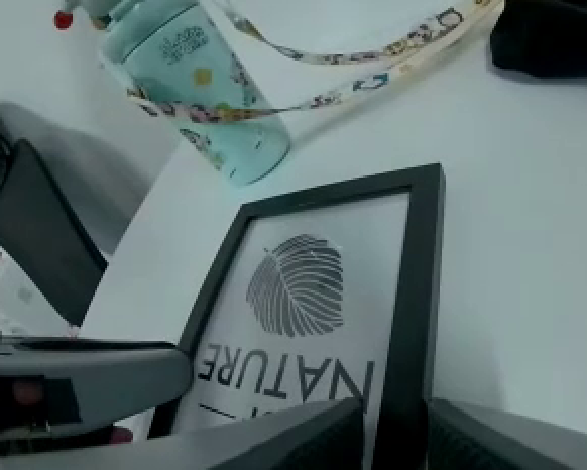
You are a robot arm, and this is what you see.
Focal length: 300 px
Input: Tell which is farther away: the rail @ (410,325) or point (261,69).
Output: point (261,69)
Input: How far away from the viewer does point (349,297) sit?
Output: 0.139 m
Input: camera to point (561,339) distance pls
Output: 0.084 m
